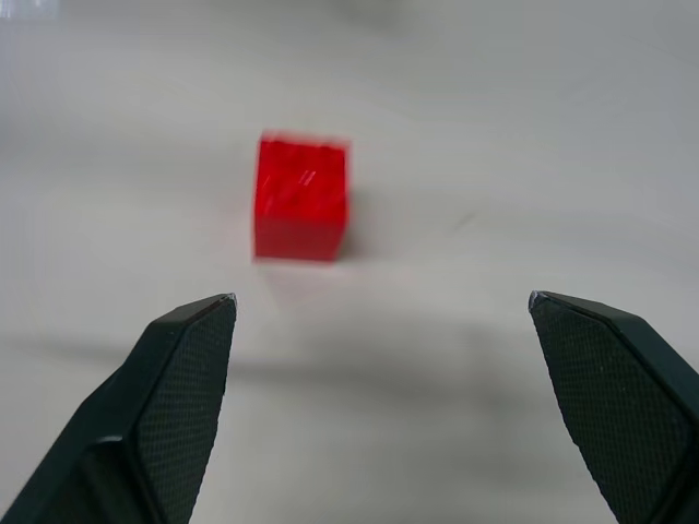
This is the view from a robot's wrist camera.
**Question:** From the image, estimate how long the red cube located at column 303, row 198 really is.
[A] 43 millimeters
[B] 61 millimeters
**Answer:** [A] 43 millimeters

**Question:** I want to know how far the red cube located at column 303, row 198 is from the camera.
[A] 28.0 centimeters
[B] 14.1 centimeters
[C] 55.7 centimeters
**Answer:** [B] 14.1 centimeters

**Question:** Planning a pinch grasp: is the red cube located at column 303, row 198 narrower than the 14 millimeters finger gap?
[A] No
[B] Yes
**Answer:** [A] No

